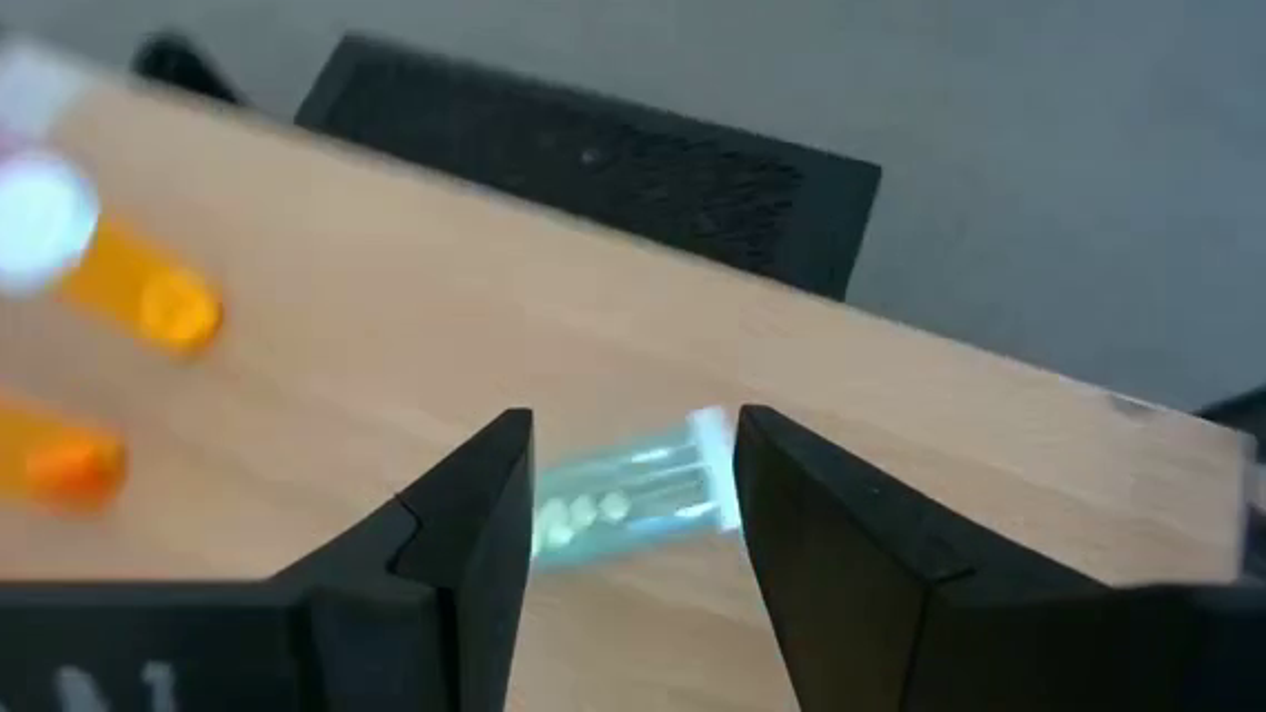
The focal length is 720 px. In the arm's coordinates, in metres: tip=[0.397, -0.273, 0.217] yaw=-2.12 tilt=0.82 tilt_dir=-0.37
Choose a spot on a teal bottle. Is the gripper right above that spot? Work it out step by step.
Teal bottle: pixel (628, 495)
Where the gripper would land: (667, 516)
Error right in the image ≈ -0.009 m
Error up in the image ≈ 0.005 m
Image right, in the arm's axes = (cos(yaw), sin(yaw)) = (cos(-2.12), sin(-2.12)) = (-0.522, -0.853)
Image up, in the arm's axes = (-sin(yaw), cos(yaw)) = (0.853, -0.522)
Move = error right · image right + error up · image up = -0.009 · (-0.522, -0.853) + 0.005 · (0.853, -0.522) = (0.009, 0.005) m
Goal = tip + move = (0.397, -0.273) + (0.009, 0.005) = (0.406, -0.268) m
Length of the move = √(0.009² + 0.005²) = 0.010 m
Lined up (within 0.02 m)? 0.010 < 0.02, so yes
